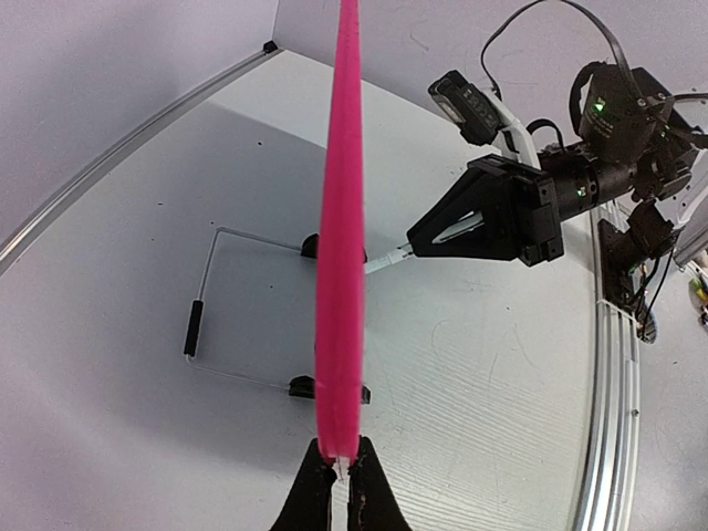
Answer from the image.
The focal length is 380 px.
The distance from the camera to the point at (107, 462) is 25 centimeters.
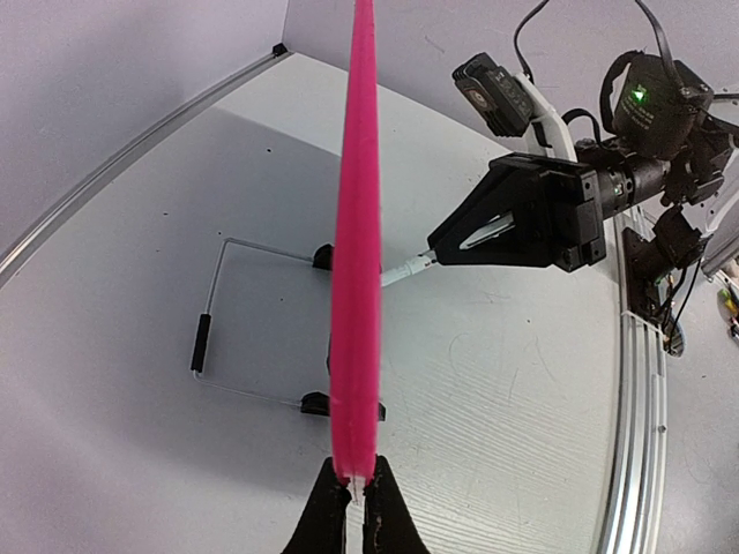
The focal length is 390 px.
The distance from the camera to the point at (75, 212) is 38 centimeters.
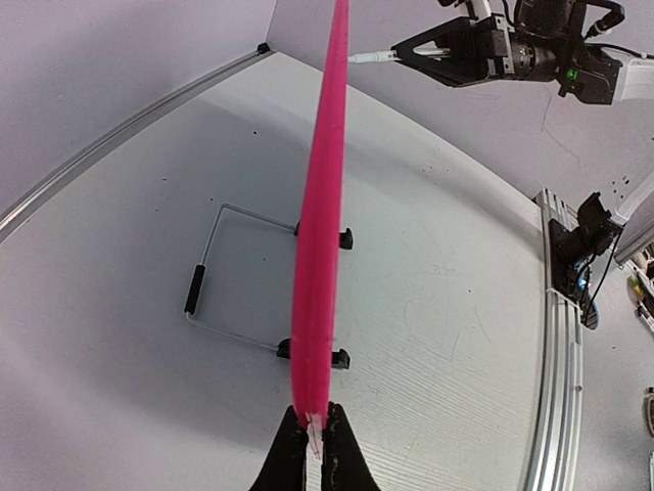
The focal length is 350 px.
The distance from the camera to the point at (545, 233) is 62 centimeters.
